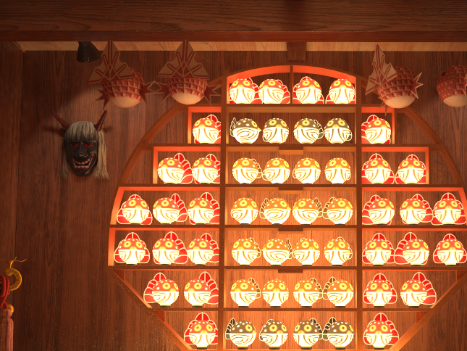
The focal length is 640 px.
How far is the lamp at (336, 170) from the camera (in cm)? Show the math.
Edge pixels: (324, 170), (350, 170)
Actual size ≈ 14.2 cm
Size in pixels = 350 - 324 = 26 px
Distance from the camera = focal length × actual size / size in pixels = 640 × 14.2 / 26 = 349.5 cm
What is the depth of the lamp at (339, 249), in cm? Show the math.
Edge pixels: (326, 259), (348, 244)
Actual size ≈ 14.5 cm
Size in pixels = √((348 - 326)² + (259 - 244)²) = 27 px
Distance from the camera = focal length × actual size / size in pixels = 640 × 14.5 / 27 = 343.7 cm
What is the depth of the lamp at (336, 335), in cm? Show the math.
Edge pixels: (325, 324), (350, 342)
Actual size ≈ 16.2 cm
Size in pixels = √((350 - 325)² + (342 - 324)²) = 31 px
Distance from the camera = focal length × actual size / size in pixels = 640 × 16.2 / 31 = 334.5 cm
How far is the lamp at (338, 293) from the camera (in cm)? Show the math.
Edge pixels: (325, 283), (351, 300)
Actual size ≈ 16.2 cm
Size in pixels = √((351 - 325)² + (300 - 283)²) = 31 px
Distance from the camera = focal length × actual size / size in pixels = 640 × 16.2 / 31 = 334.5 cm
